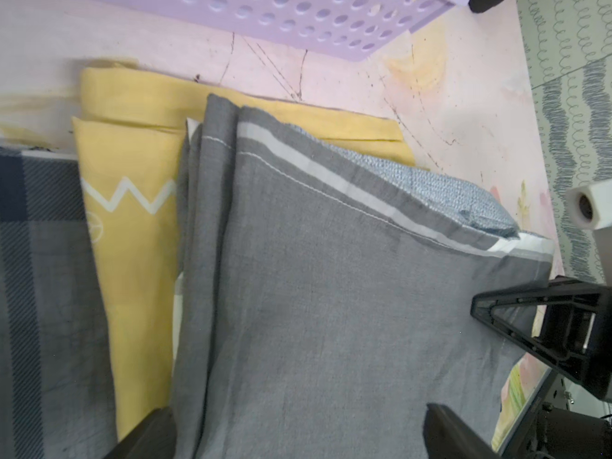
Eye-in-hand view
jaws-to-yellow cloth @ x=138, y=106 translation: 2.7 inches left, 3.1 inches up and 3.2 inches forward.
jaw tips to the lilac basket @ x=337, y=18 forward along the tool axis: 6.4 inches.
the grey cloth @ x=331, y=334 forward separation from the gripper tips along the gripper's pointing direction: 2.5 inches.
the grey cloth @ x=331, y=334 lateral displacement from the jaws: 0.6 inches right.
lateral correction for the lilac basket: Right.
